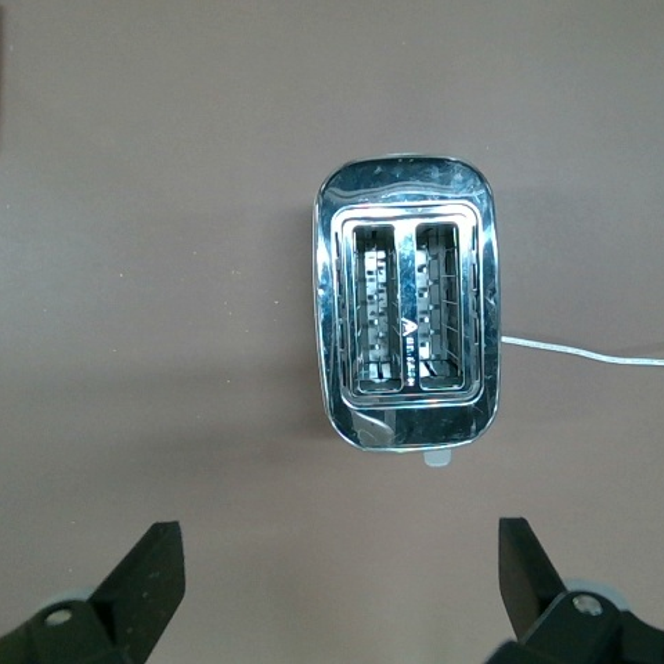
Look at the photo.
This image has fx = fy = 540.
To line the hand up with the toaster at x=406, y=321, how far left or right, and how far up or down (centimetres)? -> 3.8 cm to the right, 3.7 cm up.
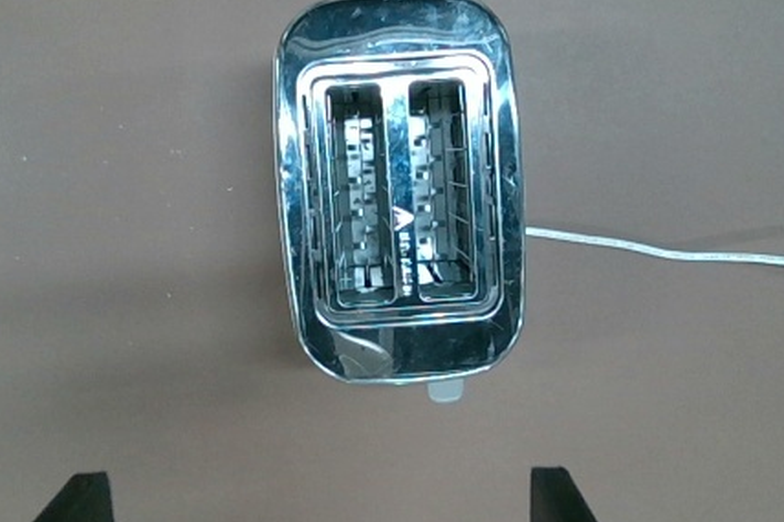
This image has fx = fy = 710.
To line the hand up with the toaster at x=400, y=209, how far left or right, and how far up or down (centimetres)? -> 3.3 cm to the right, 3.6 cm up.
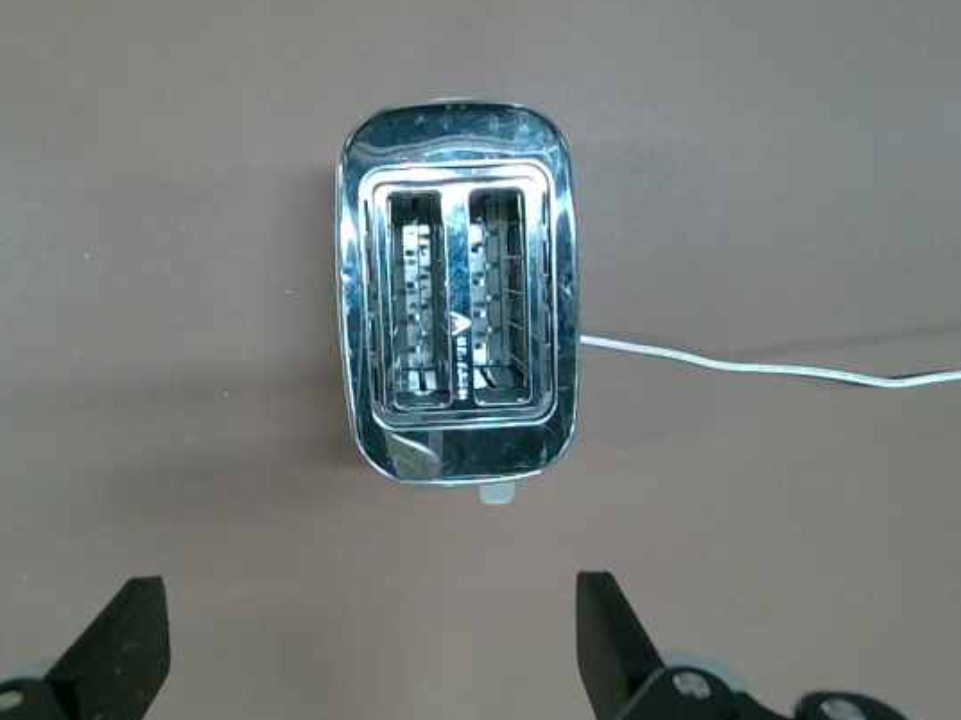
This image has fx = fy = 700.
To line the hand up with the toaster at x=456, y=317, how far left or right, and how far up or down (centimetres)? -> 3.8 cm to the right, 3.7 cm up.
